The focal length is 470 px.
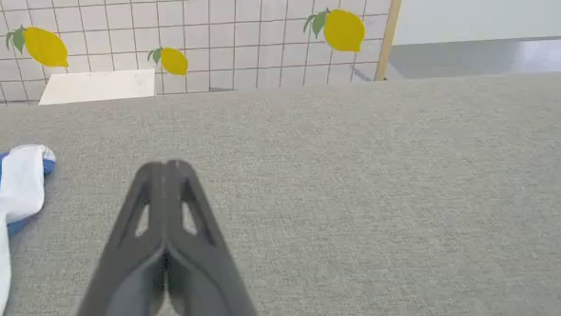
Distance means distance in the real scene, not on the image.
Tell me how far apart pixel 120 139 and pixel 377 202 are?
0.197 meters

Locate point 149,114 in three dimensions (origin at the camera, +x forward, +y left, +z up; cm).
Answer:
(40.5, 11.5, 3.9)

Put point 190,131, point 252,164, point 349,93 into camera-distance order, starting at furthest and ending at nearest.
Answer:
point 349,93 → point 190,131 → point 252,164

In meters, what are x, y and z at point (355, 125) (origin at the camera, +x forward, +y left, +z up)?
(0.407, -0.056, 0.027)

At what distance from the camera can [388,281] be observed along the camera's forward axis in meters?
0.281

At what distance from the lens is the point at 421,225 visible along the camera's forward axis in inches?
12.52

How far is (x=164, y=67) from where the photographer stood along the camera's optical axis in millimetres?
924

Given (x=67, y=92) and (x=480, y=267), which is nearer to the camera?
(x=480, y=267)

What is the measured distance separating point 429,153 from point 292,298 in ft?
0.570

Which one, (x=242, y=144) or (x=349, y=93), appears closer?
(x=242, y=144)

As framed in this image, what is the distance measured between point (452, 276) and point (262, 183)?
0.122 meters

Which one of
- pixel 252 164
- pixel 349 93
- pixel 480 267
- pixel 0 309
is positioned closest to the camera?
pixel 0 309

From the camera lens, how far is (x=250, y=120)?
15.94 inches

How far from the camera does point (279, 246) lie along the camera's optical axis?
29.0cm

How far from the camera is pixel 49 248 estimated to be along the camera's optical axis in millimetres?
266

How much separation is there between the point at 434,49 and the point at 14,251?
45.69 inches

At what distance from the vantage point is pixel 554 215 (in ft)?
1.110

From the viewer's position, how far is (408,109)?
1.427ft

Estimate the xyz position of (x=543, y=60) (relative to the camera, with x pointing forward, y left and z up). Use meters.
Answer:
(1.334, -0.624, 0.242)

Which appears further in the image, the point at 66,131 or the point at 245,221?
the point at 66,131

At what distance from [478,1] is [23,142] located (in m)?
1.112

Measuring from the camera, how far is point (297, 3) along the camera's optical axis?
90.3 cm

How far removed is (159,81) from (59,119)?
568 millimetres
